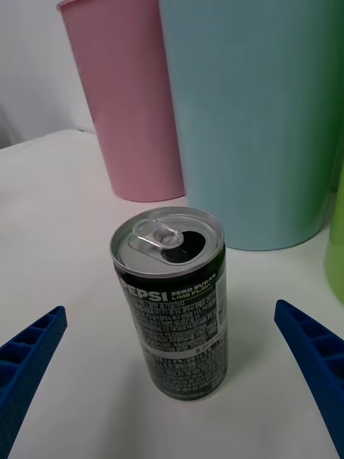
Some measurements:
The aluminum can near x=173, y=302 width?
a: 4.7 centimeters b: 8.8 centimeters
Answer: a: 4.7 centimeters
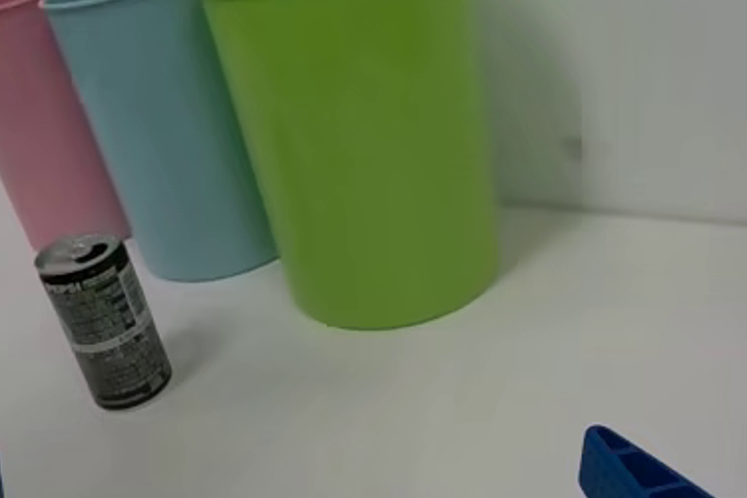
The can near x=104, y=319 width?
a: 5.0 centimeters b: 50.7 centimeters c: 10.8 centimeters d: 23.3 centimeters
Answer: a: 5.0 centimeters
